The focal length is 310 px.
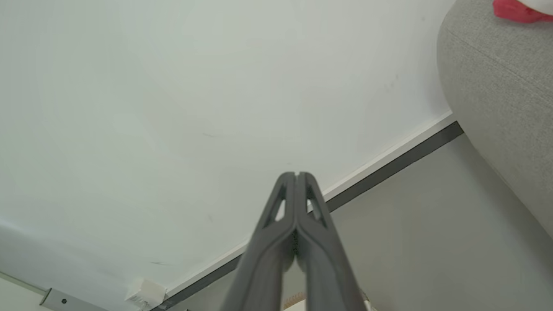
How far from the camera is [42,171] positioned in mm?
732

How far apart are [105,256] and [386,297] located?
2.628 feet

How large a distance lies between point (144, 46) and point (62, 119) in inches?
10.01

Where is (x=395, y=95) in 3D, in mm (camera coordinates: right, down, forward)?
(238, -122, 595)

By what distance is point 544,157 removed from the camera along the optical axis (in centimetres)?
22.3

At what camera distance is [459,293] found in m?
0.46

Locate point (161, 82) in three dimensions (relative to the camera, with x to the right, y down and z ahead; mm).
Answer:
(-218, -140, 593)

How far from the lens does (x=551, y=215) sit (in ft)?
0.83

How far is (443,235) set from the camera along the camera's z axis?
20.92 inches

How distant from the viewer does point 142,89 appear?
0.60 m

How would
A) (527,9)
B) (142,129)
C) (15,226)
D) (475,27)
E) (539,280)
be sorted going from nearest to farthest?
(527,9)
(475,27)
(539,280)
(142,129)
(15,226)

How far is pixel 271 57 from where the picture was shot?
55.8 cm

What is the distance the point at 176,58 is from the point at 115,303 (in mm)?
952

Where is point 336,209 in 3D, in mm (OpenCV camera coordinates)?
(153, 138, 777)

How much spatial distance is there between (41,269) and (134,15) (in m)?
0.88

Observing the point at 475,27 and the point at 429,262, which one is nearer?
the point at 475,27

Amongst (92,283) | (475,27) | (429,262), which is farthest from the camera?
(92,283)

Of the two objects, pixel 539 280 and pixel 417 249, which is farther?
pixel 417 249

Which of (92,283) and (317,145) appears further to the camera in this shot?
(92,283)

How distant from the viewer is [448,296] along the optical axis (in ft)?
1.52

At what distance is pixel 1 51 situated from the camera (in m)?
0.57

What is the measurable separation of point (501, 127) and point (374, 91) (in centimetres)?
33.2

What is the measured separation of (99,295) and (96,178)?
0.56 metres
